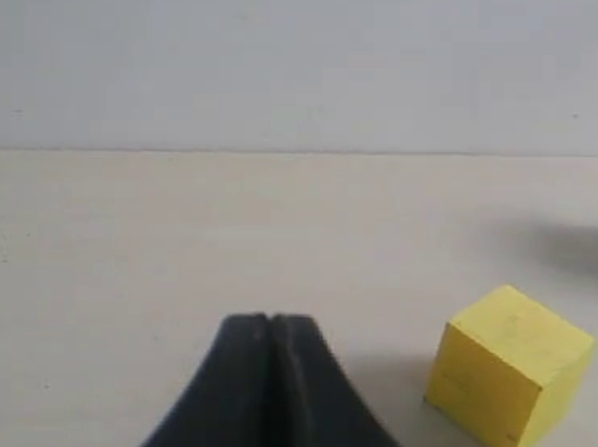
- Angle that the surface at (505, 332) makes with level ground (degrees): 0
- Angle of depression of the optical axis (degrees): 34
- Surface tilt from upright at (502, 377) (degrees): 1
